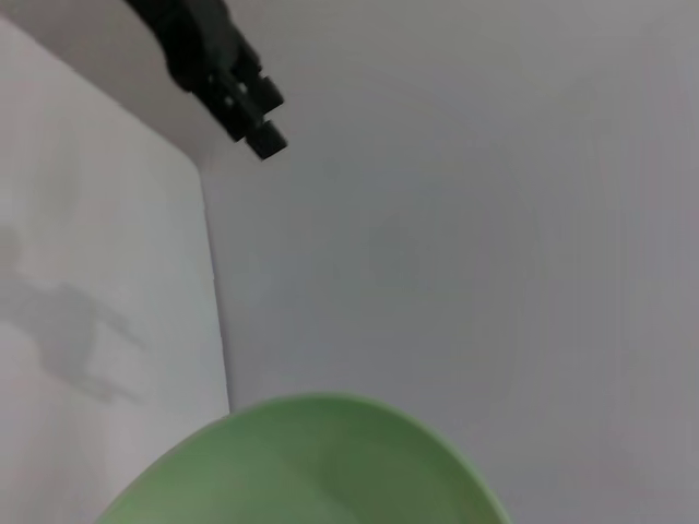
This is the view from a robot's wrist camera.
Depth estimate for the surface at [187, 418], please.
[A] 57.4 cm
[B] 112.8 cm
[C] 221.6 cm
-> [A] 57.4 cm
Which of the surface at [358, 223] and the surface at [279, 87] is the camera farther from?
[A] the surface at [358, 223]
[B] the surface at [279, 87]
-> [B] the surface at [279, 87]
is the surface at [142, 319] closer than 100 cm to the camera
[A] No
[B] Yes
-> [B] Yes
What's the distance to the surface at [225, 383] from the camera position?
[A] 93.8 cm
[B] 65.0 cm
[C] 45.0 cm
[D] 135.3 cm
-> [B] 65.0 cm
In terms of depth, which comes first from the camera: the surface at [568, 60] or the surface at [377, 43]?
[A] the surface at [377, 43]
[B] the surface at [568, 60]
-> [B] the surface at [568, 60]
